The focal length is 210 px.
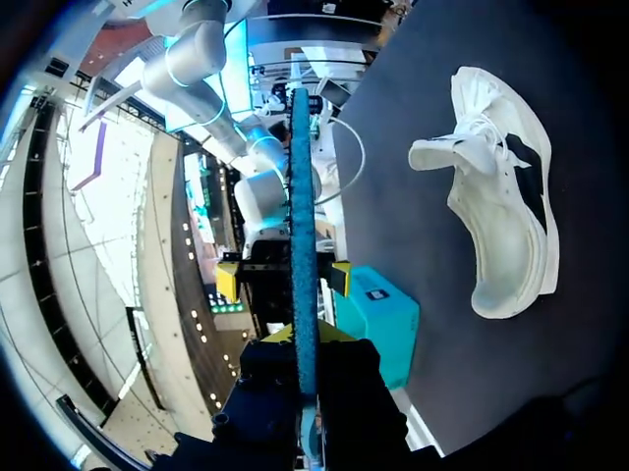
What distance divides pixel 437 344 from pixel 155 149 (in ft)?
22.262

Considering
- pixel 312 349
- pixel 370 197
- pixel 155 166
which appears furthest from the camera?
pixel 155 166

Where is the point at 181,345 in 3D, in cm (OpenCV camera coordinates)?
(-370.6, 298.6, 446.8)

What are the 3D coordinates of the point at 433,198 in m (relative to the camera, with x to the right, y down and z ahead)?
(0.230, -0.079, 0.340)

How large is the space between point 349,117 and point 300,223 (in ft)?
2.581

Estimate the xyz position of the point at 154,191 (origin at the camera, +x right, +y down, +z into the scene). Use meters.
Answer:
(-4.357, -1.349, 4.427)

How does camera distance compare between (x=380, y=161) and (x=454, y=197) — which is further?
(x=380, y=161)

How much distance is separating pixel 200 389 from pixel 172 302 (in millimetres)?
2907

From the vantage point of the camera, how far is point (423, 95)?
0.916ft

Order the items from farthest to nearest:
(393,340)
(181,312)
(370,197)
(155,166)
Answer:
(181,312), (155,166), (370,197), (393,340)

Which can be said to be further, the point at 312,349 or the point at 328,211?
the point at 328,211

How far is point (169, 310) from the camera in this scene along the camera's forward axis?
4480 mm

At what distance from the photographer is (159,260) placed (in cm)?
448.5

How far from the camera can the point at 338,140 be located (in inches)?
34.49

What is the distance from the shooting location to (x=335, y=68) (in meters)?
1.414

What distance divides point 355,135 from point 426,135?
394 mm

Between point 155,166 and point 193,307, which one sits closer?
point 155,166

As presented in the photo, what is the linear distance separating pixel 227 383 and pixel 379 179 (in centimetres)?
859.3

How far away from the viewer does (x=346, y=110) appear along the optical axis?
690 mm

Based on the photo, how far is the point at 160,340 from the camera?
3.983 m

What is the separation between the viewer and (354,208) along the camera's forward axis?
0.841 m

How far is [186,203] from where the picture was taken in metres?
5.767

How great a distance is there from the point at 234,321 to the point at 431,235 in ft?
24.284
